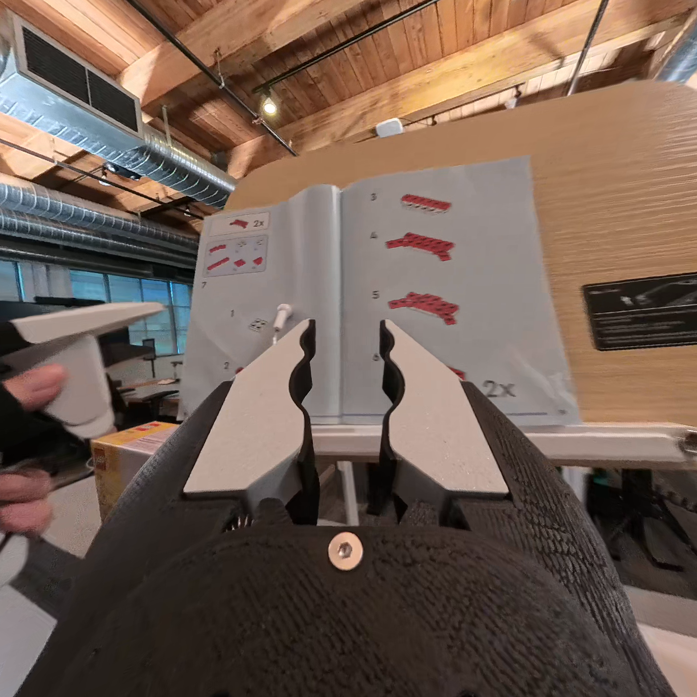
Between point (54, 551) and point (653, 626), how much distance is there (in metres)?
0.574

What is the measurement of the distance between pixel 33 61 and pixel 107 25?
3.080 ft

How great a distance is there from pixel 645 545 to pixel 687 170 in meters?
1.770

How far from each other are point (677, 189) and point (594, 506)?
6.113ft

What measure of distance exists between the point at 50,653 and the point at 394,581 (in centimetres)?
5.2

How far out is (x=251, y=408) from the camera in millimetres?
84

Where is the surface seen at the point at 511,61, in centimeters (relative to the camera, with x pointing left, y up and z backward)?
(-137.9, 242.9, -247.2)

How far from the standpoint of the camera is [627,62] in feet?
9.445

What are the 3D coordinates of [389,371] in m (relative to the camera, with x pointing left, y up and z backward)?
(-0.015, -0.008, -0.104)

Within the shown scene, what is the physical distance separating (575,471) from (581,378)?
0.062 meters

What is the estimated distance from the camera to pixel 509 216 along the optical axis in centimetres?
18.2

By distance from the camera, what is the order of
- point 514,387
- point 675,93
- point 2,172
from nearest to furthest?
point 514,387
point 675,93
point 2,172

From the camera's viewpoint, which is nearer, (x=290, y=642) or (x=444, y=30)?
(x=290, y=642)

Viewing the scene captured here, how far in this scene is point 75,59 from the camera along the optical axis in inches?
72.89

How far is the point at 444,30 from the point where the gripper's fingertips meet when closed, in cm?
356.7

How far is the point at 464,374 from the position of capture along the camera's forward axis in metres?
0.166

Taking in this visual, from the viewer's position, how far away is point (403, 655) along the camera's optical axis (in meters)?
0.040

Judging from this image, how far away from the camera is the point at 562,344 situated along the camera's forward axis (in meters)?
0.158

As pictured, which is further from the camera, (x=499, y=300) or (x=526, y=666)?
(x=499, y=300)

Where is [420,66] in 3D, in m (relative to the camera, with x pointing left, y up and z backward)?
(-0.672, 2.640, -2.742)

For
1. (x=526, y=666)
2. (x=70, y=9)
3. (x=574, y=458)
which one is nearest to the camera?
(x=526, y=666)

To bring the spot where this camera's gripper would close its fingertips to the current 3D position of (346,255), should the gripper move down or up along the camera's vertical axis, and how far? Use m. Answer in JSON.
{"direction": "up", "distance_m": 0.051}

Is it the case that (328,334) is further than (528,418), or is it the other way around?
(328,334)

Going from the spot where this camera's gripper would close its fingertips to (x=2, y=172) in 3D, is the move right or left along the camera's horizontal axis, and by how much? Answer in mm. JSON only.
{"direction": "left", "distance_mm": 4195}

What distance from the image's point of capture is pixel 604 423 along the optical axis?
0.143 m

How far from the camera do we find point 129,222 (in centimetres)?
438.0

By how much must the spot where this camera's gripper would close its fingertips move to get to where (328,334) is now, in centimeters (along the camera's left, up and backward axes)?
(1.3, -0.4, -3.9)
